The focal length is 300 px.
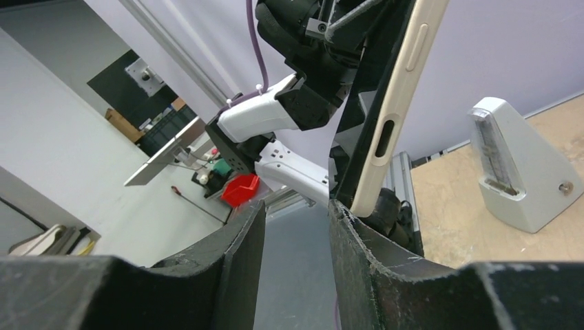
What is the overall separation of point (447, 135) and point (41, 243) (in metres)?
2.528

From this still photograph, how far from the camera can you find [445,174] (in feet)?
2.091

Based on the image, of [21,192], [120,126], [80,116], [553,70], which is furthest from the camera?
[120,126]

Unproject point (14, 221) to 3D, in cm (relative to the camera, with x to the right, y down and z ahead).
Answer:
(-202.6, 37.2, 211.7)

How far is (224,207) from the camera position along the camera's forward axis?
129.42 inches

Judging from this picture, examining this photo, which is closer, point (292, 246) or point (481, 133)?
point (481, 133)

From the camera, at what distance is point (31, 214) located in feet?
7.151

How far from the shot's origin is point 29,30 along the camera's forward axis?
2.447 metres

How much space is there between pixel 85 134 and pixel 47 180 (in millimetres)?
505

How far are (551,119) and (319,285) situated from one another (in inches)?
22.01

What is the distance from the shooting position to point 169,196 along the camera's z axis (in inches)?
112.00

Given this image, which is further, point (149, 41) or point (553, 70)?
point (149, 41)

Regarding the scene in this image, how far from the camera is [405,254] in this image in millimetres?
82

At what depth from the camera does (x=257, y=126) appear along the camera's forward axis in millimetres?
440

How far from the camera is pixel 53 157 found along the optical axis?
2.201 metres

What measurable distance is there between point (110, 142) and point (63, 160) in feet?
1.370

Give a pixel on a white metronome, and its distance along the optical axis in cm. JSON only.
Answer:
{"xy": [513, 172], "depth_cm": 40.9}

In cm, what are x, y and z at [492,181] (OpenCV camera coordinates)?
(30.6, 2.0, 46.4)
